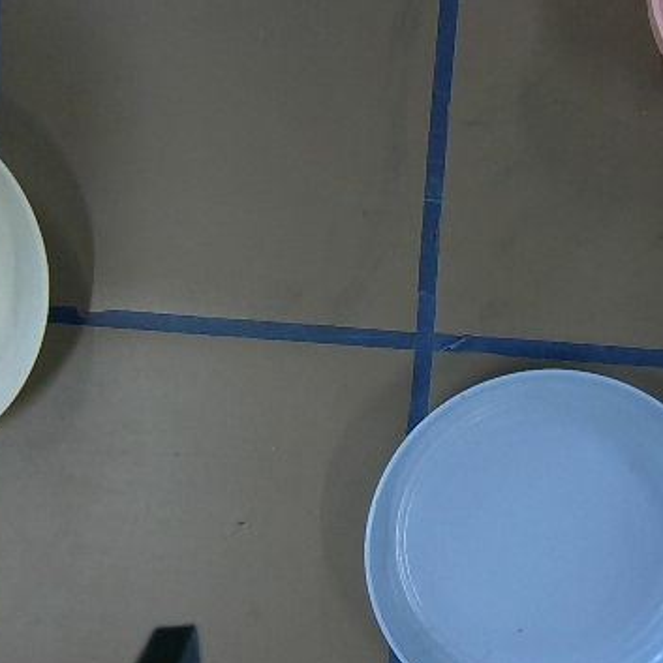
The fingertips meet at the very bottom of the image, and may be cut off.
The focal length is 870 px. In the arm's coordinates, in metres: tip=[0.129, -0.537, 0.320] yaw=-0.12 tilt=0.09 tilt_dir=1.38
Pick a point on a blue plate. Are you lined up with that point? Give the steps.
Blue plate: pixel (549, 549)
Going straight down, the gripper lands at: (416, 415)
Gap right in the image ≈ 0.073 m
Gap up in the image ≈ -0.078 m
Image right, in the arm's axes = (cos(yaw), sin(yaw)) = (cos(-0.12), sin(-0.12)) = (0.993, -0.120)
Image up, in the arm's axes = (-sin(yaw), cos(yaw)) = (0.120, 0.993)
Move = gap right × image right + gap up × image up = 0.073 × (0.993, -0.120) + (-0.078) × (0.120, 0.993) = (0.063, -0.086) m
New position = tip + move = (0.129, -0.537) + (0.063, -0.086) = (0.192, -0.623) m
Length of the move = √(0.063² + (-0.086)²) = 0.107 m
Lined up (within 0.02 m)? 0.107 ≥ 0.02, so no
